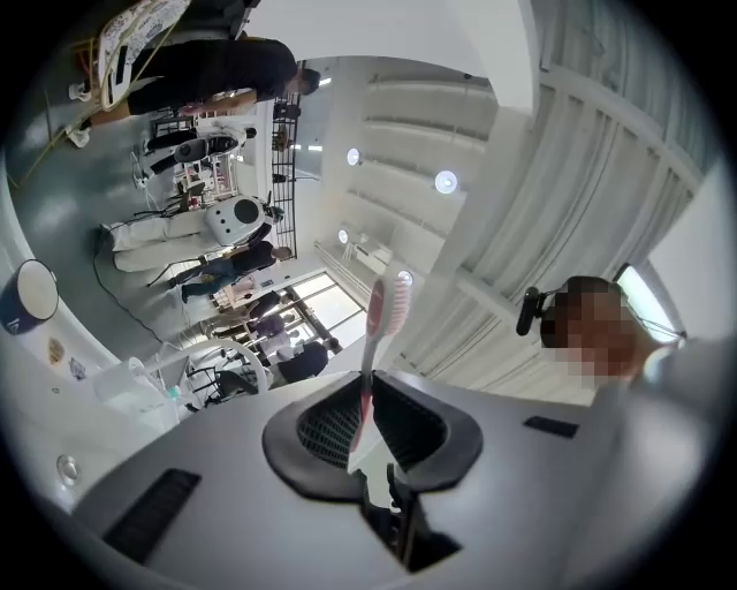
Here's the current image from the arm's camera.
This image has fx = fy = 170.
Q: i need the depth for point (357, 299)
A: 6.654 meters
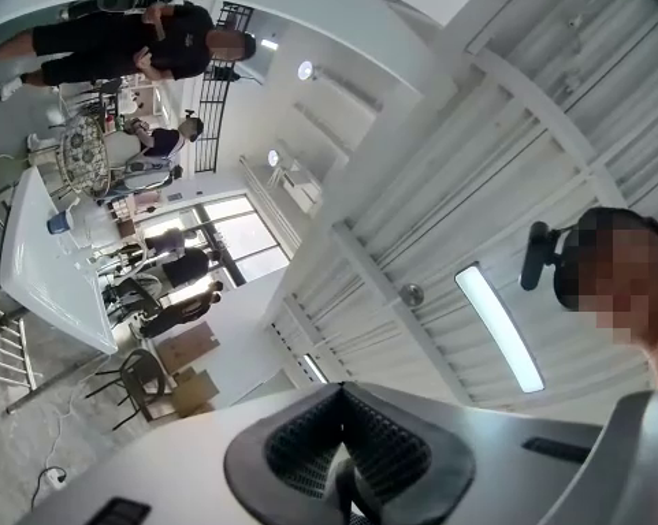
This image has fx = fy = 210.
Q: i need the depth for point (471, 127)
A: 1.147 meters
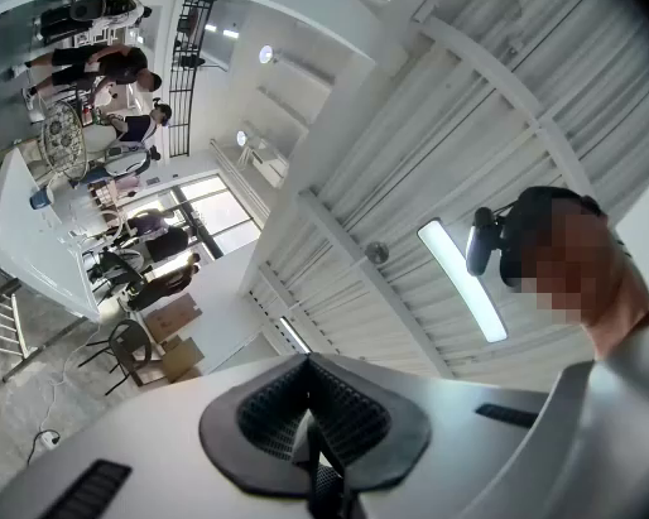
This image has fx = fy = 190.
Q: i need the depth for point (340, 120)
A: 1.360 meters
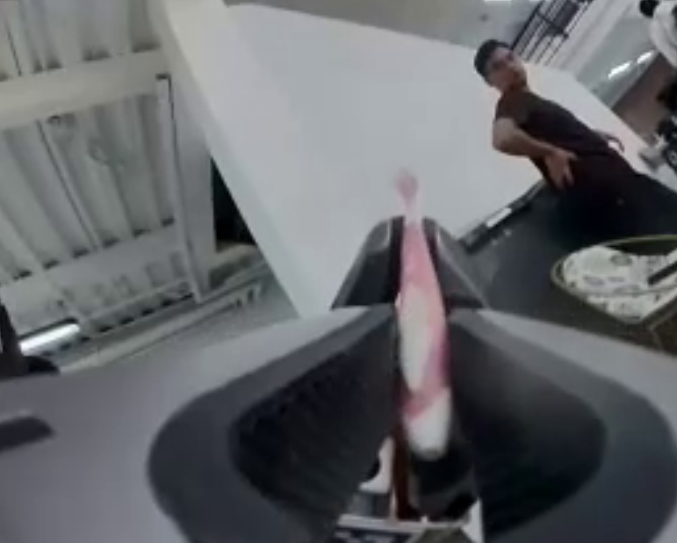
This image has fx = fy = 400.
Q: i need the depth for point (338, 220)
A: 1.058 meters
